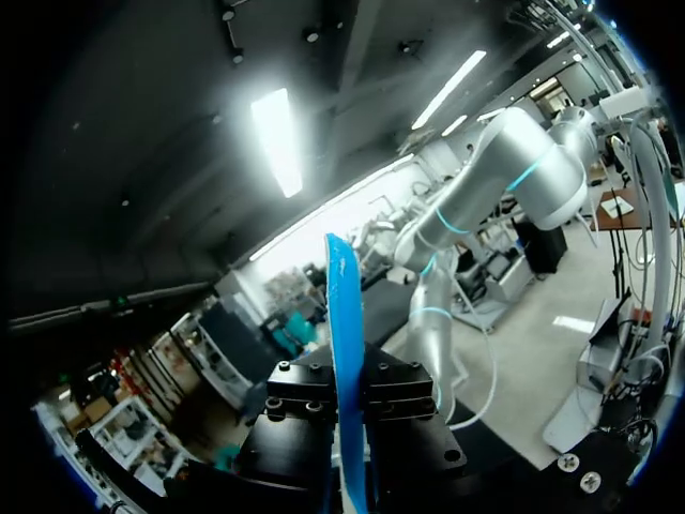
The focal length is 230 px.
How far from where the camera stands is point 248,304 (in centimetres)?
511.1

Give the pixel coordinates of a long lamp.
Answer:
(275,139)

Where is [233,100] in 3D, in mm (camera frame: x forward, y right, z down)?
(1618, -1164, -1648)

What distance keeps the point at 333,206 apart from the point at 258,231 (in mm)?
1873

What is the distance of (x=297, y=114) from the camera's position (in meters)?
2.383

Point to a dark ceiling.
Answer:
(130, 130)

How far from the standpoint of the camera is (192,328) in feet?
11.312

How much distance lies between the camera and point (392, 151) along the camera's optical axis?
4.912 m

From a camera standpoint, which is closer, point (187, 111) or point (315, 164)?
point (187, 111)

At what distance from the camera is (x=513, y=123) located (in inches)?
7.82

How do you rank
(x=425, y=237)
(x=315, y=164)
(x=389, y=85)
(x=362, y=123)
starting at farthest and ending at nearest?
(x=315, y=164)
(x=362, y=123)
(x=389, y=85)
(x=425, y=237)

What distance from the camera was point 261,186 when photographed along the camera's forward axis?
3.787 metres

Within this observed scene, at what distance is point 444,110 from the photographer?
405.8 cm

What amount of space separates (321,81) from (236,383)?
4735 millimetres

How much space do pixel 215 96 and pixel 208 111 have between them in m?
0.193

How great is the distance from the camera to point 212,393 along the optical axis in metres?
3.105

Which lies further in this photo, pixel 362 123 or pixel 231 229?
pixel 231 229

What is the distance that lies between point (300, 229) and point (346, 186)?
57.17 inches

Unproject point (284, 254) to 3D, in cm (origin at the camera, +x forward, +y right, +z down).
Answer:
(514.7, -151.8, -21.4)
